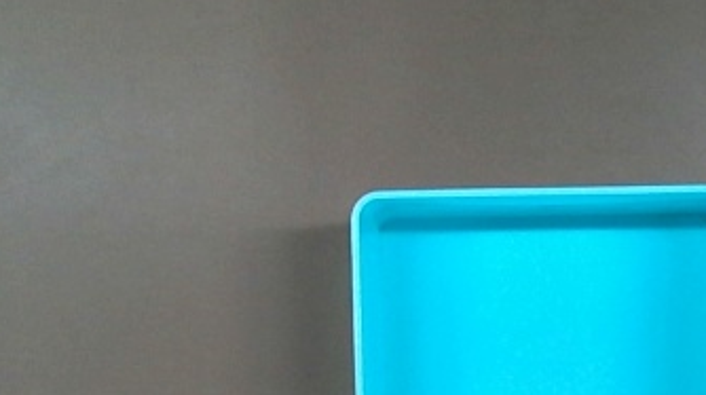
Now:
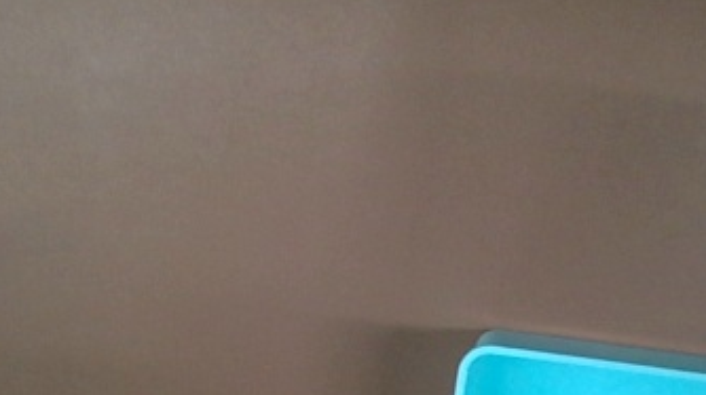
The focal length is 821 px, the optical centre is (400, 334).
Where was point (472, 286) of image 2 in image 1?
[363, 176]
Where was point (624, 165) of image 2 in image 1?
[483, 46]
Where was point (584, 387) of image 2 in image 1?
[480, 257]
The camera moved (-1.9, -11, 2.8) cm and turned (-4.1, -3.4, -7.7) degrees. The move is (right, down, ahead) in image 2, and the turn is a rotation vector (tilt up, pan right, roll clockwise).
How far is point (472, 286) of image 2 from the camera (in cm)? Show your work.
Match in image 1: (363, 176)
Lens distortion: small
Without the rotation = (363, 176) rotated by (4.1, 3.4, 7.7) degrees = (437, 114)
Shift in y = 114 - 286 = -172 px
Pixels from centre = 114 - 334 = -220 px
Depth = (focal length * move down - pixels from centre * move ahead) / shift = (821 * (-11) - (-220) * 2.8) / (-172) = (-9031 - (-616)) / (-172) = -8415 / (-172) = 48.9 cm
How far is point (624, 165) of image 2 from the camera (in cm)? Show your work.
Match in image 1: (483, 46)
Lens distortion: small
Without the rotation = (483, 46) rotated by (4.1, 3.4, 7.7) degrees = (579, -7)
Shift in y = -7 - 165 = -172 px
Pixels from centre = -7 - 334 = -341 px
Depth = (focal length * move down - pixels from centre * move ahead) / shift = (821 * (-11) - (-341) * 2.8) / (-172) = (-9031 - (-954.8)) / (-172) = -8076.2 / (-172) = 47.0 cm
